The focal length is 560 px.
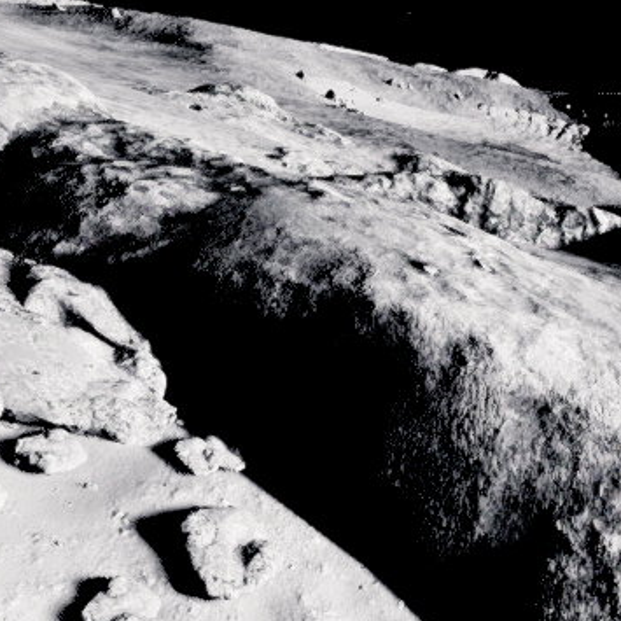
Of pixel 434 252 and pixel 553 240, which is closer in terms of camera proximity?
pixel 434 252

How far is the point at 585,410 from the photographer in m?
6.06

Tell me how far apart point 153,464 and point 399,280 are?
3.62 metres

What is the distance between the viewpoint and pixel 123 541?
4.88m

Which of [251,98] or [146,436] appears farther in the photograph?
[251,98]

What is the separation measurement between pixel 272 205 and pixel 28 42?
3333 inches

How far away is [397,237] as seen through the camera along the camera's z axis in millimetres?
8717

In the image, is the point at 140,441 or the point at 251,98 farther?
the point at 251,98

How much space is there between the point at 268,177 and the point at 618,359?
650 centimetres

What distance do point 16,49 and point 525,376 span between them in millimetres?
60062

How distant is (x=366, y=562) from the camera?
5722 millimetres

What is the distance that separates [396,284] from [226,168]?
4.84m

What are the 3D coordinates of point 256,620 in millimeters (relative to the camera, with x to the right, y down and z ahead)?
(-461, 2677, 4631)

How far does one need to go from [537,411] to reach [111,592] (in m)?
4.57

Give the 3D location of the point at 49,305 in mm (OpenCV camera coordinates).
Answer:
(-2864, 9, 6928)

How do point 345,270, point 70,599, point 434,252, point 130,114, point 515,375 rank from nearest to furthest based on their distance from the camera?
point 70,599
point 515,375
point 345,270
point 434,252
point 130,114

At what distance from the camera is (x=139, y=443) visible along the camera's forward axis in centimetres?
602

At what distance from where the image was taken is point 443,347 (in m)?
6.34

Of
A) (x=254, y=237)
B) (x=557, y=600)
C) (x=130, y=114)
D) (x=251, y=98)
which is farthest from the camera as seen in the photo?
(x=251, y=98)

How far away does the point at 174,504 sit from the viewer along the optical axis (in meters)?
5.47

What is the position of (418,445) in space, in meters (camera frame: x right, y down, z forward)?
(1.22, 1.51, 5.97)

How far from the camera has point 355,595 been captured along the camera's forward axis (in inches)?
208

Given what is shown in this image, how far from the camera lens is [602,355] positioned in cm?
705
